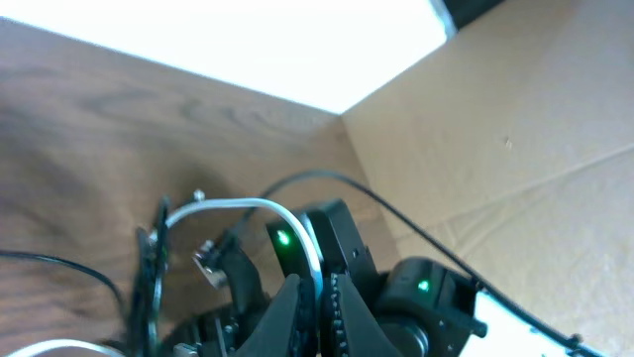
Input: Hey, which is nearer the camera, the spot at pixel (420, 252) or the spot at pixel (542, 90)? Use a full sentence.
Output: Comparing the spot at pixel (420, 252) and the spot at pixel (542, 90), the smaller distance from the camera belongs to the spot at pixel (542, 90).
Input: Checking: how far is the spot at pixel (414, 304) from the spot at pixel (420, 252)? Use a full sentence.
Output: A string stretched from the spot at pixel (414, 304) to the spot at pixel (420, 252) would measure 27.8 inches.
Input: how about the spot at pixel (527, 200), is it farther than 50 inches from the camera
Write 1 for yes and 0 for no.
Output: 0
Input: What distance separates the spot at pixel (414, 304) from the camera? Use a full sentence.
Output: Seen from the camera, the spot at pixel (414, 304) lies at a depth of 8.7 inches.
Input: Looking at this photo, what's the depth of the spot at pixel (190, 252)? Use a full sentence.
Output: The spot at pixel (190, 252) appears at a camera distance of 16.3 inches.
